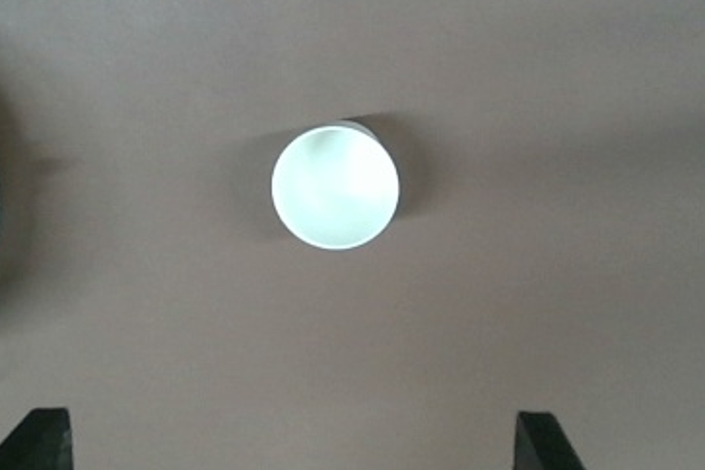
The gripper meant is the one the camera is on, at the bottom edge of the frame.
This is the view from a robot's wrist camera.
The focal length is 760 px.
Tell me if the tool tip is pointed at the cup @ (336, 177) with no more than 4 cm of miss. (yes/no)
yes

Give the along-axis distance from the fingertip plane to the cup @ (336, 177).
33.2 cm

